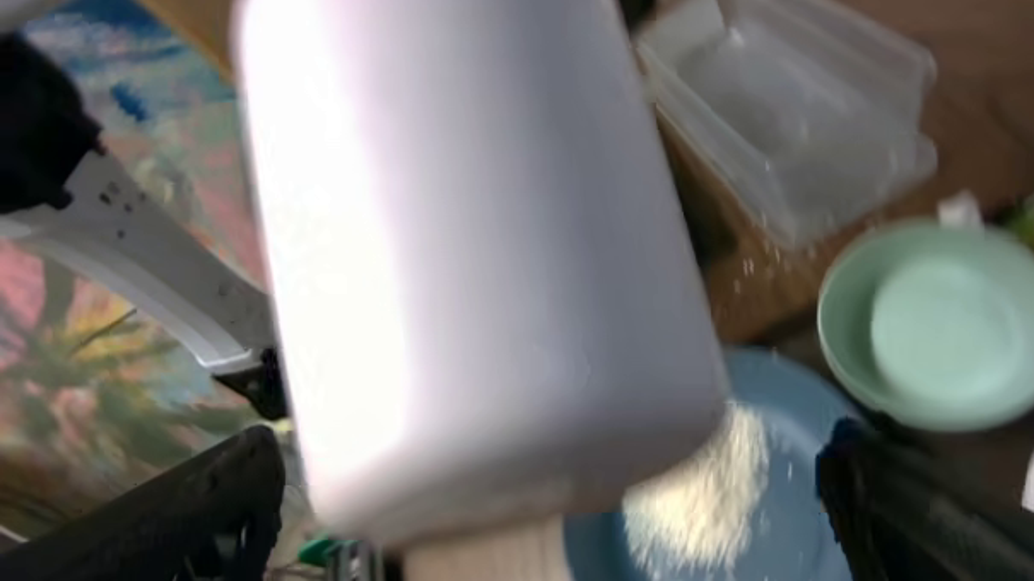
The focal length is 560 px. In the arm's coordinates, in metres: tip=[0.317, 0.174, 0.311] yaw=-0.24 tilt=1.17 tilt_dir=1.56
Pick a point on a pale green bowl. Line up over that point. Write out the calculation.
Pale green bowl: pixel (944, 318)
Spot straight below the gripper: (540, 474)
Error right in the image ≈ 0.133 m
Error up in the image ≈ 0.169 m
Image right, in the arm's axes = (cos(yaw), sin(yaw)) = (cos(-0.24), sin(-0.24)) = (0.971, -0.238)
Image up, in the arm's axes = (-sin(yaw), cos(yaw)) = (0.238, 0.971)
Move = error right × image right + error up × image up = 0.133 × (0.971, -0.238) + 0.169 × (0.238, 0.971) = (0.169, 0.132) m
Target = tip + move = (0.317, 0.174) + (0.169, 0.132) = (0.486, 0.306) m
Distance to move = √(0.169² + 0.132²) = 0.214 m
Lined up to begin with (within 0.02 m)? 0.214 ≥ 0.02, so no
